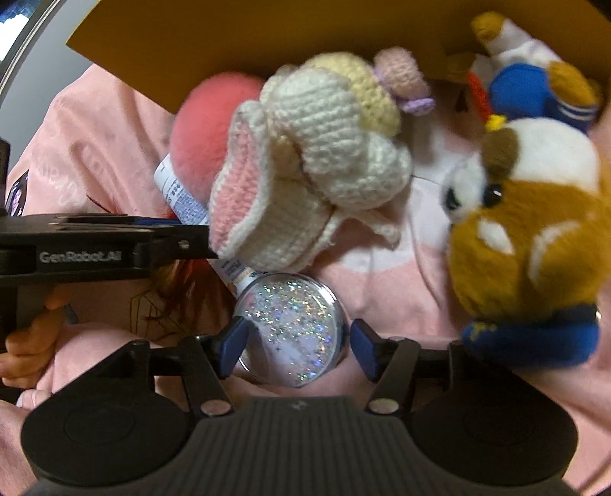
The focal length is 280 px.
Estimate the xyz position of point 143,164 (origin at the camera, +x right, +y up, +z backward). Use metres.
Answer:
(-0.129, 0.077, -0.202)

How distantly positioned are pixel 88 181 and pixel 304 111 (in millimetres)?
207

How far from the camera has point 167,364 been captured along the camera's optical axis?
0.260 ft

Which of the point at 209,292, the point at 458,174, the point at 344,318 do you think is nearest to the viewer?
the point at 458,174

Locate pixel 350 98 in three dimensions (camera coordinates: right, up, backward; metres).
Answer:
(0.018, 0.056, -0.089)

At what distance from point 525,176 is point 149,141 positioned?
0.246m

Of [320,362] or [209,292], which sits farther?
[209,292]

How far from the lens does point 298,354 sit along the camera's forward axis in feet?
0.477

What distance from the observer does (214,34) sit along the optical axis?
4.34 inches

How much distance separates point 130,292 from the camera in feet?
0.607

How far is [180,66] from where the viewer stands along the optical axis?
0.456 ft

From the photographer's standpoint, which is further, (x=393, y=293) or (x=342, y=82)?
(x=393, y=293)

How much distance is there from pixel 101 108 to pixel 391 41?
0.239 m

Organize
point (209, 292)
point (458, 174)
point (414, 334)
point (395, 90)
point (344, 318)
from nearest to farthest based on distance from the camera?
point (458, 174)
point (395, 90)
point (414, 334)
point (344, 318)
point (209, 292)

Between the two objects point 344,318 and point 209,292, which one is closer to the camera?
point 344,318

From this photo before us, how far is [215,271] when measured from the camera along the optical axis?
0.185 metres

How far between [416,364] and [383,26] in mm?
133

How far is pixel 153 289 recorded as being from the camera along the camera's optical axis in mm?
191

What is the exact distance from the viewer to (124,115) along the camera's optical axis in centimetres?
19.0

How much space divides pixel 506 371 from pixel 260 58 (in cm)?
17.5

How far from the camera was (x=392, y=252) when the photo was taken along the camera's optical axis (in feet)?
0.451

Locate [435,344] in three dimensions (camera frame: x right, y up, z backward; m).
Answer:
(0.056, -0.036, -0.106)

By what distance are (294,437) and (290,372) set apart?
4.08 inches
